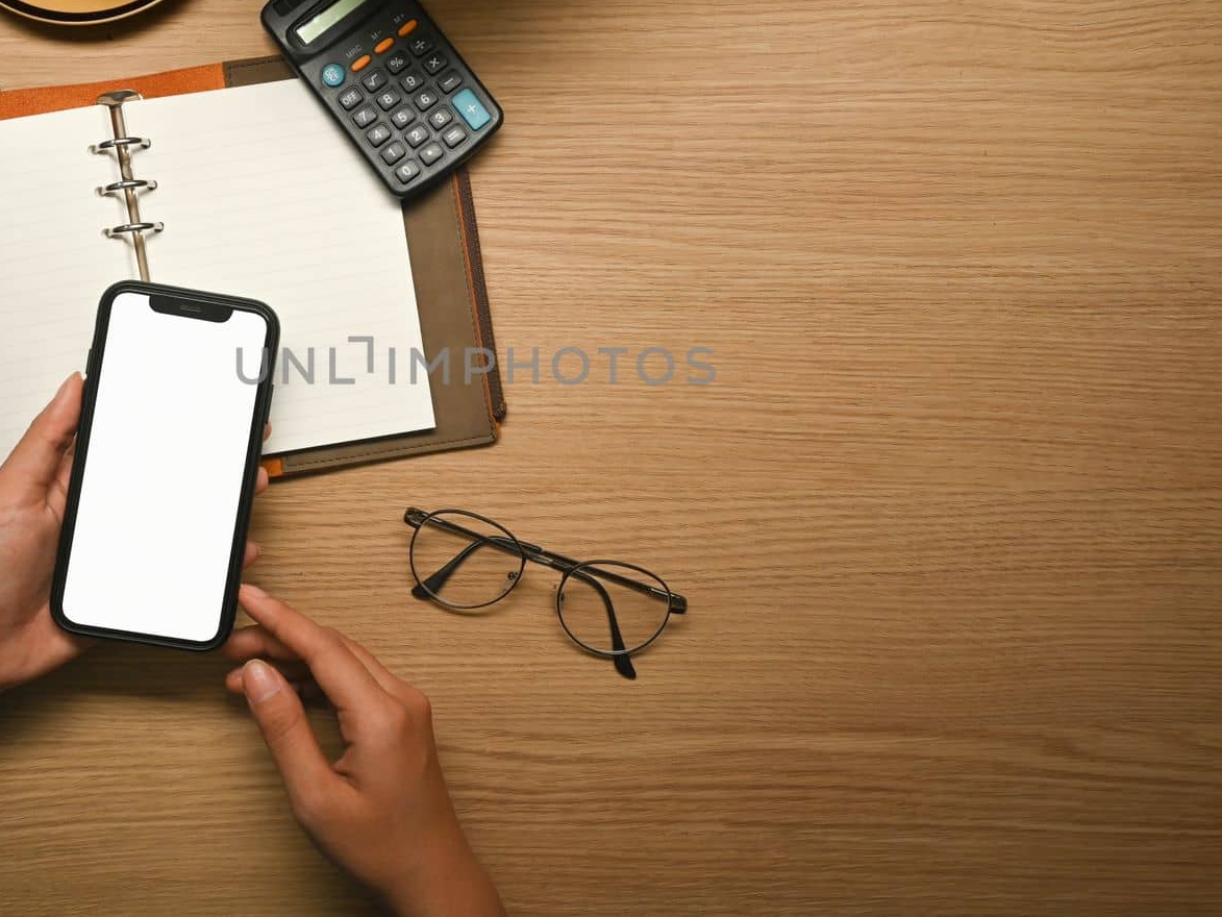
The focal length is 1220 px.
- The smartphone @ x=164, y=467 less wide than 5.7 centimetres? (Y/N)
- N
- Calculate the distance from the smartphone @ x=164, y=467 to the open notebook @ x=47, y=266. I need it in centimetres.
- 11.8 centimetres
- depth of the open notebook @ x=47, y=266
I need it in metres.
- 0.595 metres
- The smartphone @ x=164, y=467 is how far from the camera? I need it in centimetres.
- 57.0 centimetres
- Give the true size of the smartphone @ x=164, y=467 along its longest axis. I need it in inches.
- 6.5 inches
